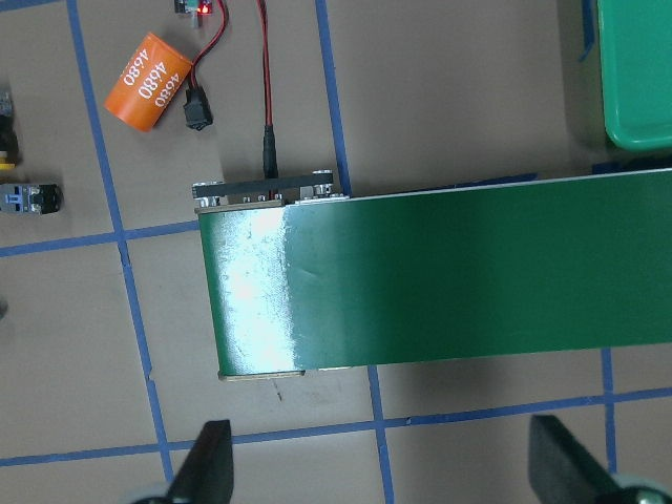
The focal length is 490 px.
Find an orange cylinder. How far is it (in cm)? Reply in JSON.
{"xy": [154, 72], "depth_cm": 43.7}
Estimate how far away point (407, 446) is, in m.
0.529
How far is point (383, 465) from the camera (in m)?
0.533
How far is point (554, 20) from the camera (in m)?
0.454
